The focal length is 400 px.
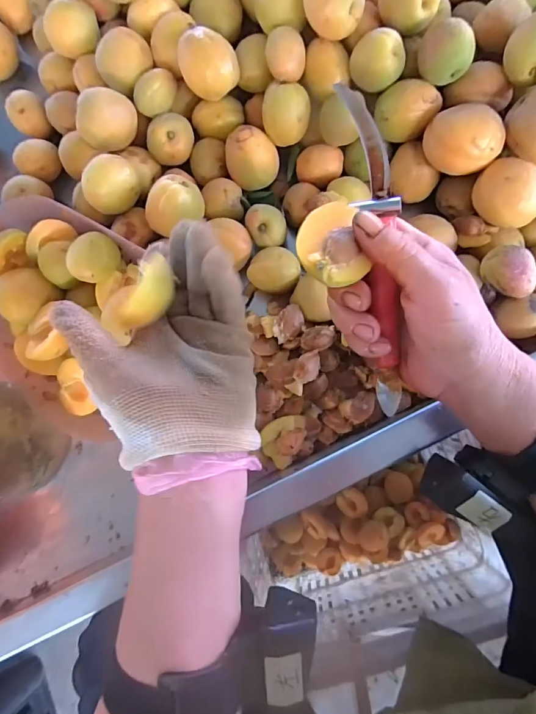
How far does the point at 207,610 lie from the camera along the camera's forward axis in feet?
0.676

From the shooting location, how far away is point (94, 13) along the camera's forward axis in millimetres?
375

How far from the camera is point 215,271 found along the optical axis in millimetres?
226

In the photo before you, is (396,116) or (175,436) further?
(396,116)

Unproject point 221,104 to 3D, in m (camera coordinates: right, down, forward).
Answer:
(-0.041, -0.224, 0.352)

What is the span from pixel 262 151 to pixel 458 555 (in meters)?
0.614

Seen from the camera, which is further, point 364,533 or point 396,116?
point 364,533

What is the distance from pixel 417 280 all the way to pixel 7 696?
3.055ft

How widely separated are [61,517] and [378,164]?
390 mm

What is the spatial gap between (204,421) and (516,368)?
17.5 cm

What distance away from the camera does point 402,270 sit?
21.1 cm

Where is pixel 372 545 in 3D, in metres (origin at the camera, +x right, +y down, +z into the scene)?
(0.168, 0.302, 0.636)

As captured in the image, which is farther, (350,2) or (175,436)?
(350,2)

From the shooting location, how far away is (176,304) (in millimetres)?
260

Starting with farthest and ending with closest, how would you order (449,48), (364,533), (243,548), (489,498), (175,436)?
(364,533) → (243,548) → (449,48) → (489,498) → (175,436)

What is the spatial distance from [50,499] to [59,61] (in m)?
0.423

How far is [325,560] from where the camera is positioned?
668 millimetres

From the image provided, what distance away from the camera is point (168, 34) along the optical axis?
13.67 inches

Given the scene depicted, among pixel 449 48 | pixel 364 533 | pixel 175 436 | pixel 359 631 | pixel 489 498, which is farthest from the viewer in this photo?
pixel 364 533

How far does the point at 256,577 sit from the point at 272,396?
1.292 ft

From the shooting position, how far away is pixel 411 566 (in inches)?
24.27

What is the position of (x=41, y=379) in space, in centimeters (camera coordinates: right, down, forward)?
(-19.9, 2.0, 34.7)

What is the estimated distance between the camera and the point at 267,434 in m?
0.337
